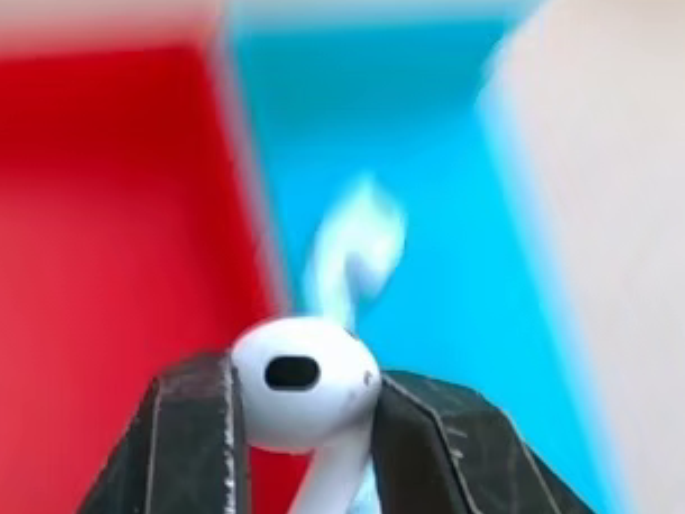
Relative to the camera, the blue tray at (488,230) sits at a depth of 8.0 inches.
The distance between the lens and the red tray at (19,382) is 6.2 inches.
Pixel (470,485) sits 2.8 inches from the camera.
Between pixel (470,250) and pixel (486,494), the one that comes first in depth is pixel (486,494).
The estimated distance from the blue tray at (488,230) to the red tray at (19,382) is 4.2 inches.
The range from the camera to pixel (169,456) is 2.8 inches.
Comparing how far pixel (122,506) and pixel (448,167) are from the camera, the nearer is pixel (122,506).
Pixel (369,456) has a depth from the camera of 4.1 inches.
